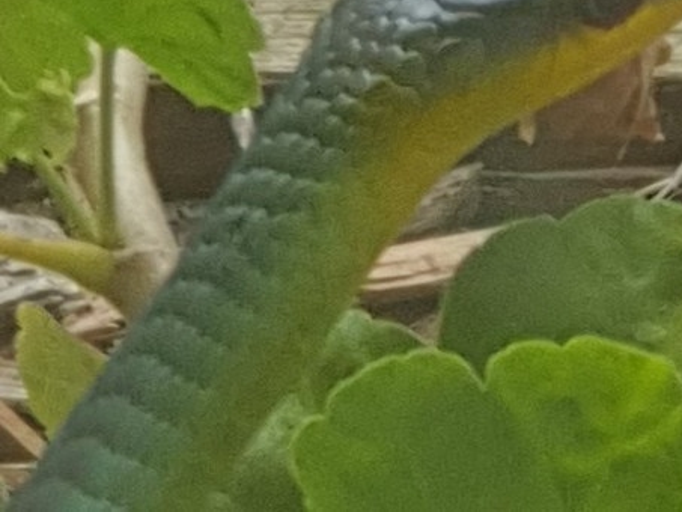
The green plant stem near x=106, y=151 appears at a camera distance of 46.8 cm.
